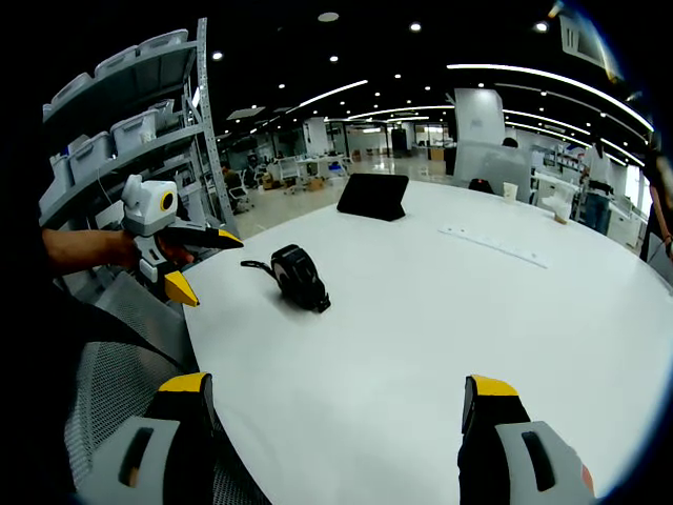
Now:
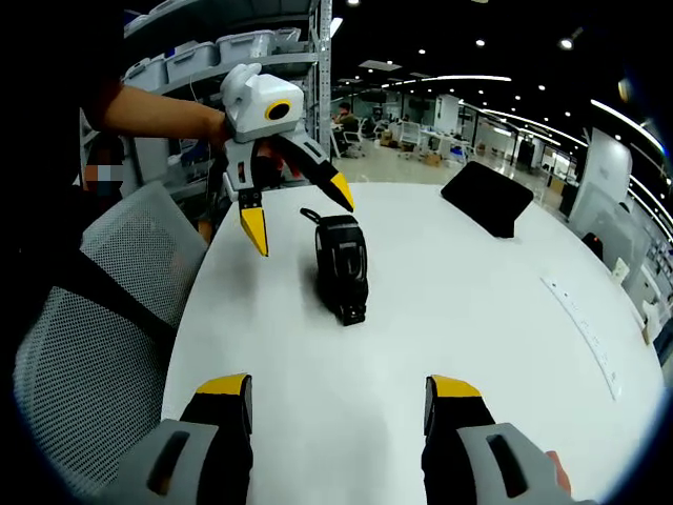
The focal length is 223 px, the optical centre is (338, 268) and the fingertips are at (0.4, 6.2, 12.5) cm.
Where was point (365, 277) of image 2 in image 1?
[318, 277]
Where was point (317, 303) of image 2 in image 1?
[292, 309]
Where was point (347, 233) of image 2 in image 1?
[297, 253]
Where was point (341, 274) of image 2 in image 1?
[304, 280]
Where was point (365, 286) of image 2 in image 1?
[321, 282]
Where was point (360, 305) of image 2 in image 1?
[323, 294]
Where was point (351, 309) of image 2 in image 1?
[319, 300]
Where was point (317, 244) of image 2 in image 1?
[275, 272]
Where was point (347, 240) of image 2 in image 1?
[299, 257]
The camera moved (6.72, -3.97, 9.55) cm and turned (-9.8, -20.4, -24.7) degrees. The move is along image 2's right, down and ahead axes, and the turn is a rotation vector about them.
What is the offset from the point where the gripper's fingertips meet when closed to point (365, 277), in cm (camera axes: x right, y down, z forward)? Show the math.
Match in image 1: (318, 277)
Lens distortion: small
With the camera's turn undone = (318, 277) rotated by (9.8, 20.4, 24.7) degrees = (403, 247)
Disparity in x = 403 - 365 = 38 px
Pixels from centre = 403 - 338 = 65 px
Depth = (focal length × move right - pixels from centre × move ahead) / disparity = (223 × 6.72 - 65 × 9.55) / 38 = (1498.56 - 620.75) / 38 = 877.81 / 38 = 23.1 cm
Right of the camera = (x - centre x) × depth / focal length = (365 - 338) × 23.1 / 223 = 2.8 cm
Down from the camera = (y - centre y) × depth / focal length = (277 - 268) × 23.1 / 223 = 0.9 cm
From the fingertips = (right, down, depth) - fingertips = (2.8, 0.9, 23.1) - (0.4, 6.2, 12.5) = (2.4, -5.3, 10.6) cm
Would closing now pinch that exact spot? no
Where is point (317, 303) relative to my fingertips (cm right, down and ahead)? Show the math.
Match in image 1: (292, 309)
Lens distortion: small
With the camera's turn undone = (292, 309) rotated by (9.8, 20.4, 24.7) degrees = (366, 265)
Disparity in x = 366 - 317 = 49 px
Pixels from centre = 366 - 338 = 28 px
Depth = (focal length × move right - pixels from centre × move ahead) / disparity = (223 × 6.72 - 28 × 9.55) / 49 = (1498.56 - 267.4) / 49 = 1231.16 / 49 = 25.1 cm
Right of the camera = (x - centre x) × depth / focal length = (317 - 338) × 25.1 / 223 = -2.4 cm
Down from the camera = (y - centre y) × depth / focal length = (303 - 268) × 25.1 / 223 = 3.9 cm
From the fingertips = (right, down, depth) - fingertips = (-2.4, 3.9, 25.1) - (0.4, 6.2, 12.5) = (-2.8, -2.3, 12.6) cm
Would closing now pinch that exact spot? no
